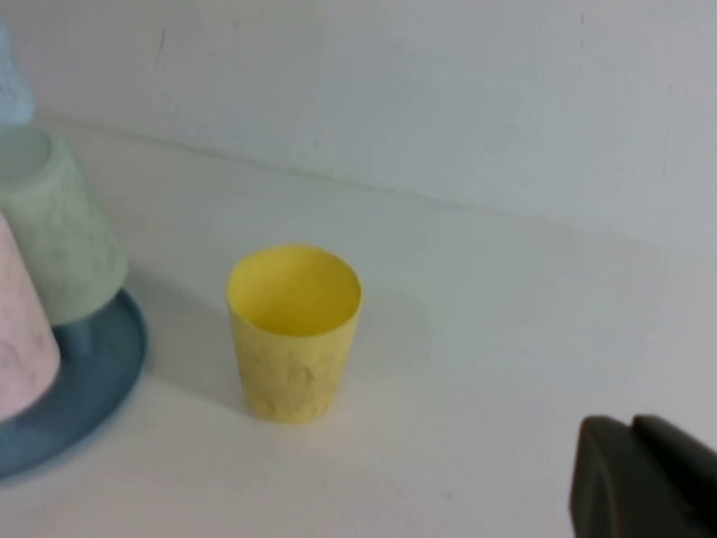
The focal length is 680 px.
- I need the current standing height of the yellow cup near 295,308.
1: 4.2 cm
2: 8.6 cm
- 2: 8.6 cm
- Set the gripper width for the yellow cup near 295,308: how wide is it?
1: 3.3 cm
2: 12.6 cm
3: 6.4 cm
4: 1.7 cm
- 3: 6.4 cm
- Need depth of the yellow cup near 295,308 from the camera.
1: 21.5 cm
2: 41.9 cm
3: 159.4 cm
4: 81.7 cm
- 2: 41.9 cm
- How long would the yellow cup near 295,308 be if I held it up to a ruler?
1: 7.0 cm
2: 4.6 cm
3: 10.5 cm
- 3: 10.5 cm
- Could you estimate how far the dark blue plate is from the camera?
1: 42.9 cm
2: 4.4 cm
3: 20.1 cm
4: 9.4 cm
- 1: 42.9 cm
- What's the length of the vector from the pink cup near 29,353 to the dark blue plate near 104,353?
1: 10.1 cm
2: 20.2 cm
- 1: 10.1 cm
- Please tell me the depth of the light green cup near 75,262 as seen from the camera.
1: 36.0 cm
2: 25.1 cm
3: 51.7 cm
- 1: 36.0 cm
